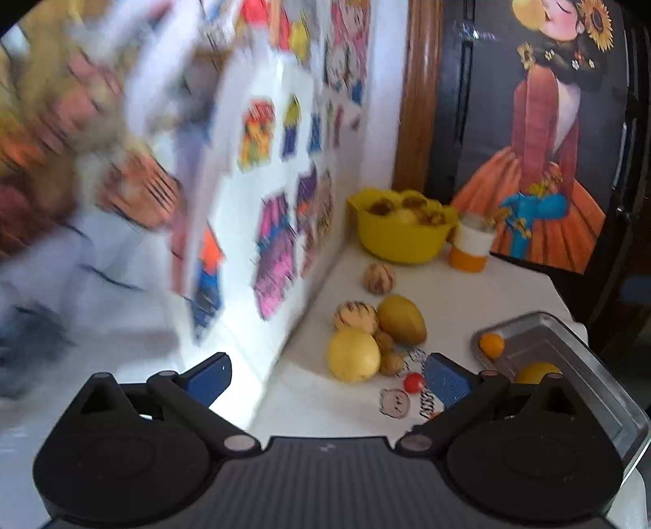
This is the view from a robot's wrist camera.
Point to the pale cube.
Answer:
I can't spot any pale cube.
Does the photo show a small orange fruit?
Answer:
yes
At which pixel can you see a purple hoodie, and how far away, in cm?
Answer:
I don't see any purple hoodie in this image.
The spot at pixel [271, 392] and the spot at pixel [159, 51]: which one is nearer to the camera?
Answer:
I'd say the spot at pixel [159, 51].
